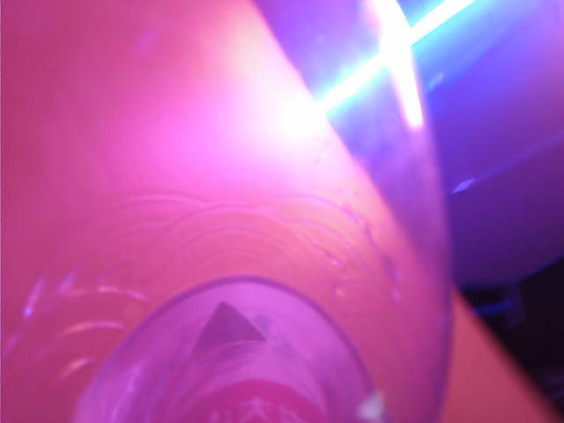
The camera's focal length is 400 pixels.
Prompt: From this vantage point, how far off is the spot at pixel (524,183)?
Response: The photo places the spot at pixel (524,183) at a depth of 160 centimetres.

Prompt: Let me check the distance from the spot at pixel (524,183) to the spot at pixel (522,209).
Response: The actual distance between the spot at pixel (524,183) and the spot at pixel (522,209) is close to 11 centimetres.

Prompt: Need depth of the spot at pixel (474,16) from the camera.
Response: The camera is separated from the spot at pixel (474,16) by 150 centimetres.

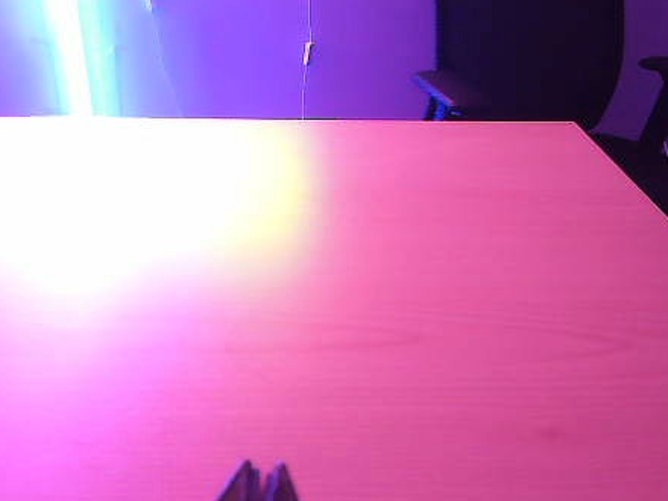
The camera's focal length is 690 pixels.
Prompt: From this vantage point, how far off is the spot at pixel (603,59)?
Response: The photo places the spot at pixel (603,59) at a depth of 161 centimetres.

Prompt: Let me check the distance from the spot at pixel (231,315) to the spot at pixel (122,406).
Response: The actual distance between the spot at pixel (231,315) and the spot at pixel (122,406) is close to 9 centimetres.

Prompt: Need depth of the spot at pixel (390,75) from the camera.
Response: The camera is separated from the spot at pixel (390,75) by 193 centimetres.

